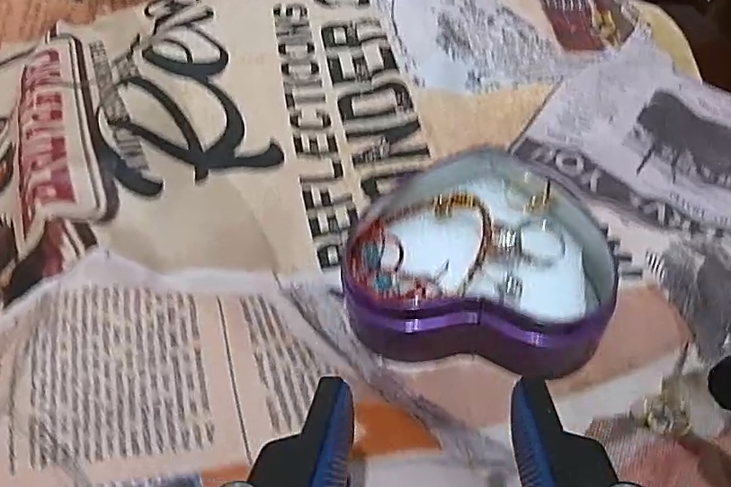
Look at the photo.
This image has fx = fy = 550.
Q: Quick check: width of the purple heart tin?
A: 10.1 cm
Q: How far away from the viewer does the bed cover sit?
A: 27.9 cm
